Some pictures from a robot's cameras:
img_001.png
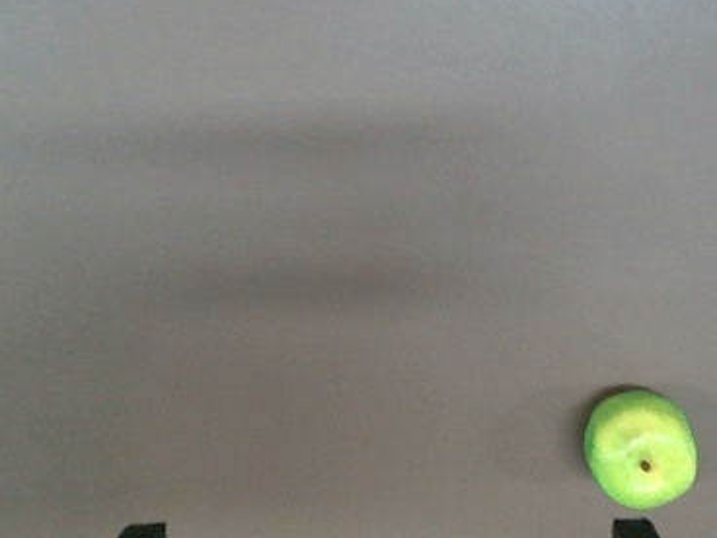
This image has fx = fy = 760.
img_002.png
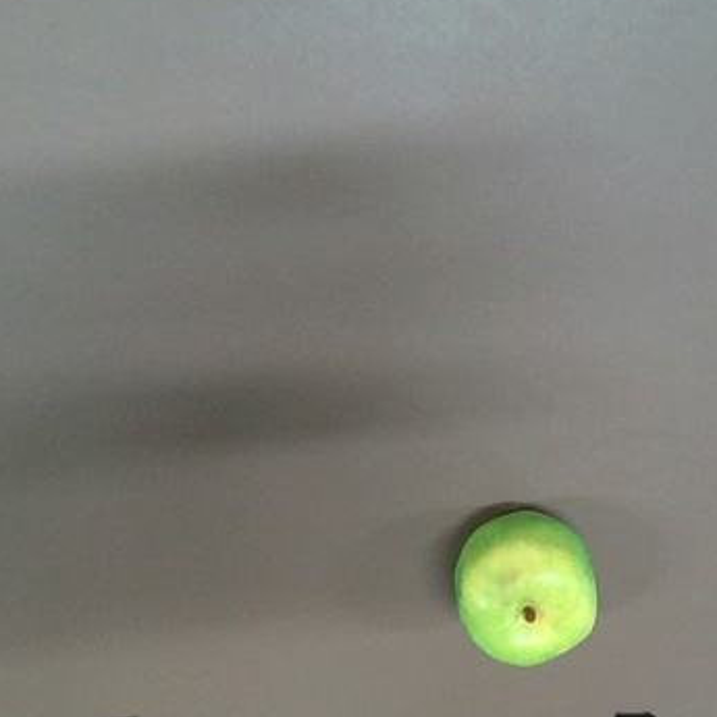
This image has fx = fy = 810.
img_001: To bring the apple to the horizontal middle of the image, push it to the left.
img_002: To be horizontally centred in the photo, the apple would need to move left.
